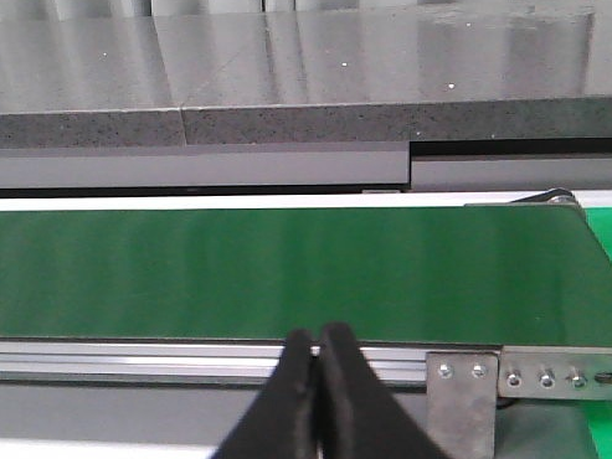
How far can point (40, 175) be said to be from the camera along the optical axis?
0.673 metres

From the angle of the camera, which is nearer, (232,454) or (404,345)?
(232,454)

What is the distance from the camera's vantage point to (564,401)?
0.301 m

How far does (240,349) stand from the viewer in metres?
0.318

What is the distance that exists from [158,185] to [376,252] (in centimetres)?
35.4

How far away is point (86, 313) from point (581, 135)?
1.481 feet

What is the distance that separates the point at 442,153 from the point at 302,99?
0.151 meters

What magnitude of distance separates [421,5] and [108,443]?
1.020 metres

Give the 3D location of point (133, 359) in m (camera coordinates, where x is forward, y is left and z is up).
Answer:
(0.331, 0.092, -0.069)

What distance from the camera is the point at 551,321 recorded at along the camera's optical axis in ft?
1.003

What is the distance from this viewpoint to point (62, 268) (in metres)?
0.397

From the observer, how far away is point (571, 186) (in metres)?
0.595

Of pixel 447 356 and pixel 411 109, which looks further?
pixel 411 109

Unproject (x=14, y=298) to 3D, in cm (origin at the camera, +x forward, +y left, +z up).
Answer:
(37.0, 17.3, -4.1)

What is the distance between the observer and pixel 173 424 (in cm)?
37.1

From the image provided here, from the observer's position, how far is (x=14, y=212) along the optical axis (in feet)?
1.580

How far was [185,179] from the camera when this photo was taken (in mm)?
654

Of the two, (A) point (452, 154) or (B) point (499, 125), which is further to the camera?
(A) point (452, 154)

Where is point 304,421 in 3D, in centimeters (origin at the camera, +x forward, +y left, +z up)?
(8.3, 0.0, -2.6)

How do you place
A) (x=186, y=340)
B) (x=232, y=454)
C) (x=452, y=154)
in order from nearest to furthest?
(x=232, y=454) → (x=186, y=340) → (x=452, y=154)

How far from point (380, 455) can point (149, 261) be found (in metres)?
0.341

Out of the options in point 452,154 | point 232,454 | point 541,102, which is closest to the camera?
point 232,454

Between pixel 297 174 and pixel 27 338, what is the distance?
13.71 inches
